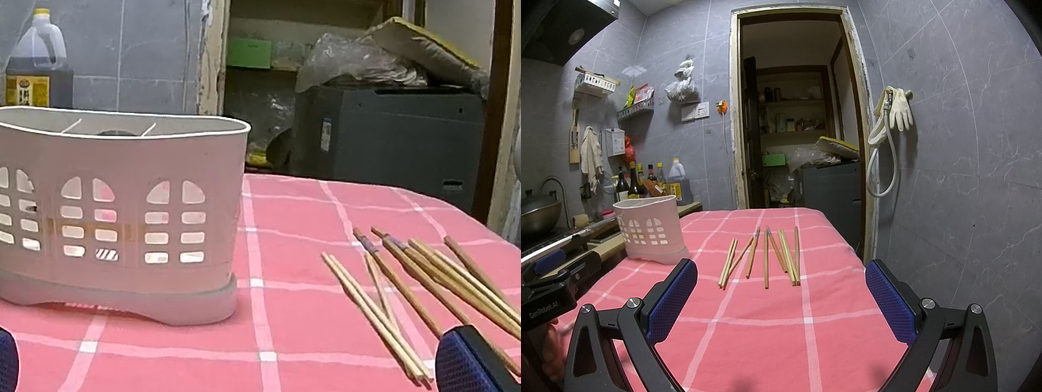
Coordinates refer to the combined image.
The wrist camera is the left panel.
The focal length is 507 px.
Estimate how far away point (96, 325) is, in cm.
31.0
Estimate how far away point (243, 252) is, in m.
0.433
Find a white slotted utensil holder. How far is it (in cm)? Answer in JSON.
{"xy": [113, 209], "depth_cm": 30.4}
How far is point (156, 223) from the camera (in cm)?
30.9
